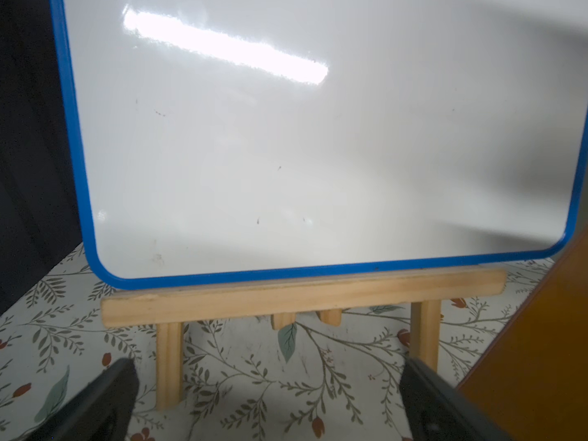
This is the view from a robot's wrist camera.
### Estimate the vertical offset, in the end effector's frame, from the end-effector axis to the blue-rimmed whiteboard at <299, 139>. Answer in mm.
Up by 55 mm.

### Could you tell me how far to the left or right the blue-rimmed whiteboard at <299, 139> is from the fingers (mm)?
Right by 17 mm.

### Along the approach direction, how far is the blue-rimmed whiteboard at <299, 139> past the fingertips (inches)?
3.3 in.

